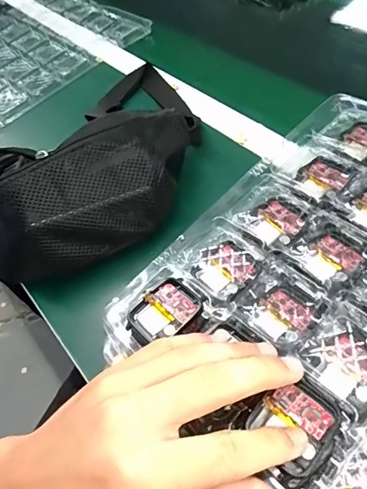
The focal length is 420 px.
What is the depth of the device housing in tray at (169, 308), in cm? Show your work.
Opposite edges: (132, 336), (196, 294)
True span: about 5.0 cm
Apparent span = sqrt((196 - 132)^2 + (336 - 294)^2) = 77 px
Distance from the camera = focal length * true span / apparent span = 420 * 5.0 / 77 = 27.3 cm
